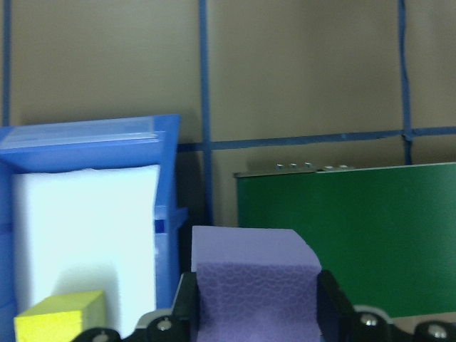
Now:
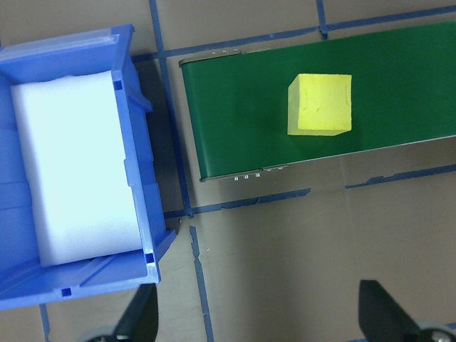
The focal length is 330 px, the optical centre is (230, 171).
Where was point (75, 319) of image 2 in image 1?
out of view
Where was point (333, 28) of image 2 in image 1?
[419, 134]
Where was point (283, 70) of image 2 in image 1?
[370, 198]
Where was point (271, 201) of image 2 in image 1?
out of view
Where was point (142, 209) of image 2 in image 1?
out of view
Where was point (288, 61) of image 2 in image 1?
[377, 187]
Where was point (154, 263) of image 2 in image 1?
out of view
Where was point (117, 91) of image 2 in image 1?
[158, 234]
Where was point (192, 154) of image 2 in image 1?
hidden
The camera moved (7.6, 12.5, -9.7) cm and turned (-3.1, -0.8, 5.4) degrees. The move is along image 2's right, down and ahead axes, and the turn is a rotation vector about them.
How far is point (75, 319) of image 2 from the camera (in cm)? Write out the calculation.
Same point in image 1: out of view, so can't triangulate
Depth: about 49.8 cm
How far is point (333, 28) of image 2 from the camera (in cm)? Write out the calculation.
Same point in image 1: (419, 134)
Lens distortion: small
Without the rotation = (419, 134) rotated by (3.1, 0.8, -5.4) degrees = (422, 97)
Disparity in x = 422 - 333 = 89 px
Pixels from centre = 422 - 230 = 192 px
Depth = (focal length * move right - pixels from centre * move ahead) / disparity = (330 * 7.6 - 192 * (-9.7)) / 89 = (2508 - (-1862.4)) / 89 = 4370.4 / 89 = 49.1 cm
